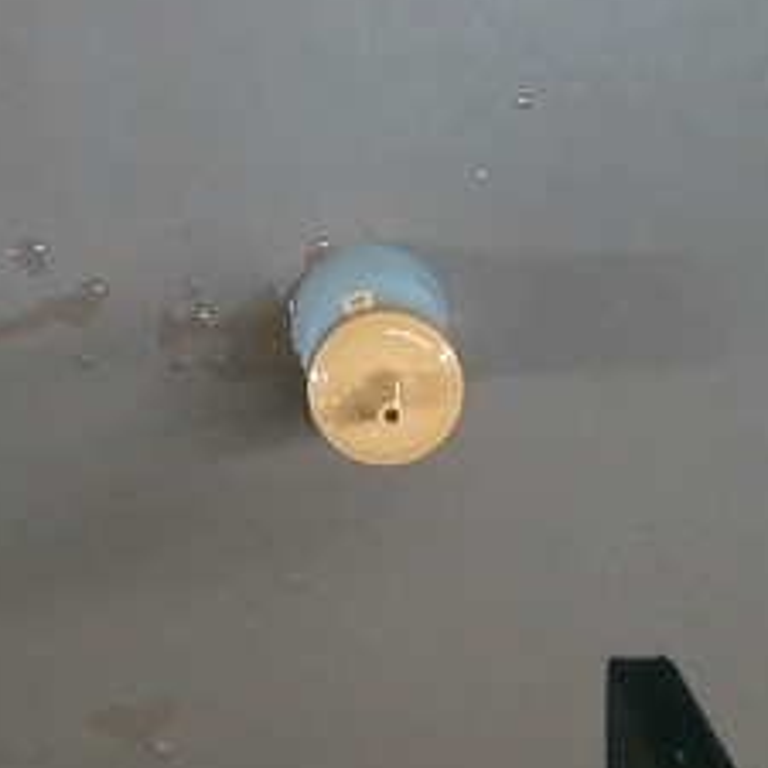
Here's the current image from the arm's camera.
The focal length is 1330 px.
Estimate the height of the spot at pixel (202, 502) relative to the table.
0.0 cm

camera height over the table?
60.3 cm

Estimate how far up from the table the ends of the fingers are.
44.3 cm

